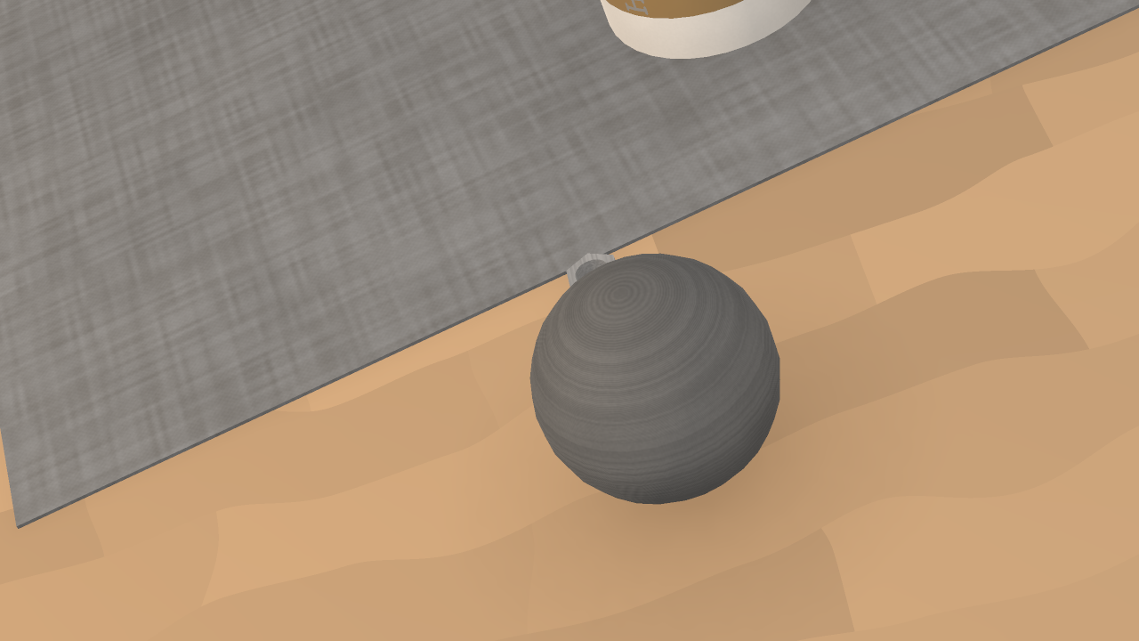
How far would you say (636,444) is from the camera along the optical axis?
461mm

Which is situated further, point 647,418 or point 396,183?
point 396,183

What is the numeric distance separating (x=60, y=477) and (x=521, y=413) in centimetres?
12.9

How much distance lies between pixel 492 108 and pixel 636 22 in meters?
0.049

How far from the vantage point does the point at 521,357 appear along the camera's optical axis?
544mm

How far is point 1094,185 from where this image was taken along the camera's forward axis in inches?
20.66

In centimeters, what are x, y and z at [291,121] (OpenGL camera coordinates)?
(-8.3, 6.0, -64.1)

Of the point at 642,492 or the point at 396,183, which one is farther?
the point at 396,183

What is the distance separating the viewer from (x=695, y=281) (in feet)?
1.537

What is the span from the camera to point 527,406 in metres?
0.532

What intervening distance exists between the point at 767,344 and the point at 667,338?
0.027 meters

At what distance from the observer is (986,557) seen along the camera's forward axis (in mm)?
459

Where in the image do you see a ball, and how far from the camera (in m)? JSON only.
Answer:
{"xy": [655, 378], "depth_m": 0.456}

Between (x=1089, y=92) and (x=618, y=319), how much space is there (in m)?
0.161

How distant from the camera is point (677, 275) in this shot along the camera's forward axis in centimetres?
46.9

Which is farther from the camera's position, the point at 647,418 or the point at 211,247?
the point at 211,247

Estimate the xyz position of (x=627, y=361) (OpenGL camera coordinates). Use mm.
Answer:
(12, -9, -458)

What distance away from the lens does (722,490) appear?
1.621 ft
